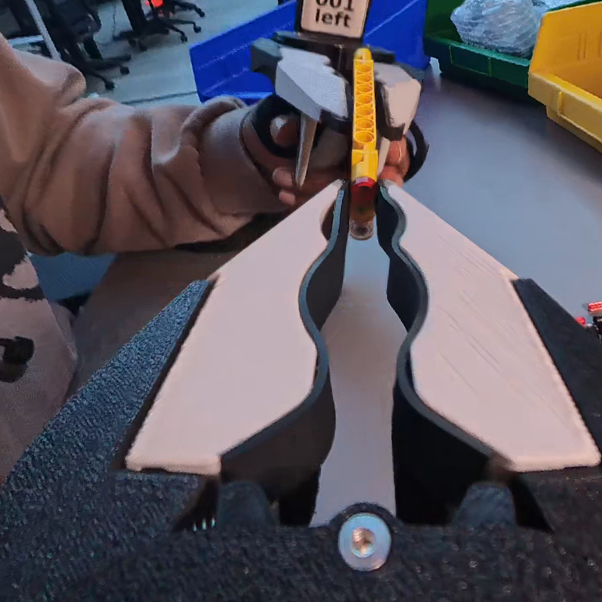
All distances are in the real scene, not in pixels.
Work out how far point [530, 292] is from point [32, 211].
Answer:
40.1 cm
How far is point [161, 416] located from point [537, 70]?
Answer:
49.6 cm
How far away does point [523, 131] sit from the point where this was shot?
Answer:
44.1 cm
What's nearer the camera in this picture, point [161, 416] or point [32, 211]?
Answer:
point [161, 416]
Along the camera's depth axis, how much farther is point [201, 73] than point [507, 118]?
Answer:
8.0 cm
